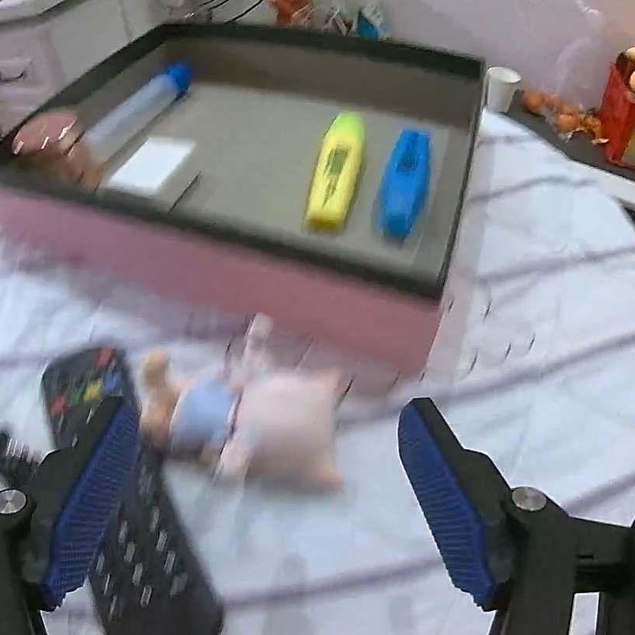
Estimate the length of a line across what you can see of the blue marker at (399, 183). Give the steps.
True span ≈ 2.9 cm
Edges: (382, 179), (430, 191)
Apparent span = sqrt((430 - 382)^2 + (191 - 179)^2) = 49 px
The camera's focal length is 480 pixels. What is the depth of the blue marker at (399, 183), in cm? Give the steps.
Depth = focal length * true span / apparent span = 480 * 2.9 / 49 = 28.4 cm
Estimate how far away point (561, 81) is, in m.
0.832
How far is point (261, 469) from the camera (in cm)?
16.5
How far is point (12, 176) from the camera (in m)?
0.244
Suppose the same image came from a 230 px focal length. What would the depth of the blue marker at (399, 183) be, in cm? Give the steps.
Depth = focal length * true span / apparent span = 230 * 2.9 / 49 = 13.6 cm
